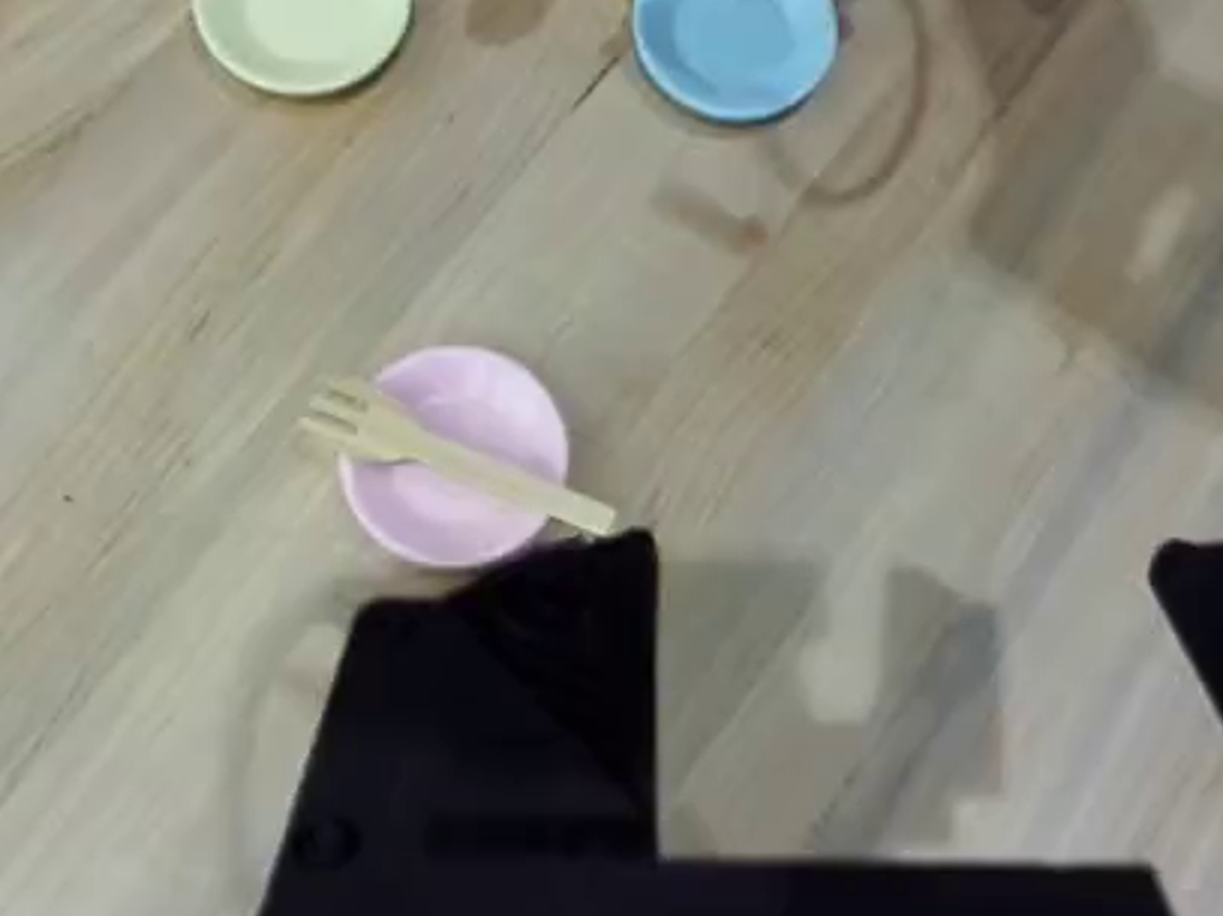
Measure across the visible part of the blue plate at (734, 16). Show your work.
True size: about 7.9 cm
Edge pixels: (635, 29), (836, 35)
Apparent size = sqrt((836 - 635)^2 + (35 - 29)^2) = 201 px
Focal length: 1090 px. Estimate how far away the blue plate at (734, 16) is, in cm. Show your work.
Depth = focal length * true size / apparent size = 1090 * 7.9 / 201 = 42.8 cm
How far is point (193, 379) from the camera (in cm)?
39.1
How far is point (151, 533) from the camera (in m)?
0.381
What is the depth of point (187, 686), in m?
0.373
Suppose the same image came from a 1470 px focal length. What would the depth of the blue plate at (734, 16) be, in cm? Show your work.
Depth = focal length * true size / apparent size = 1470 * 7.9 / 201 = 57.8 cm
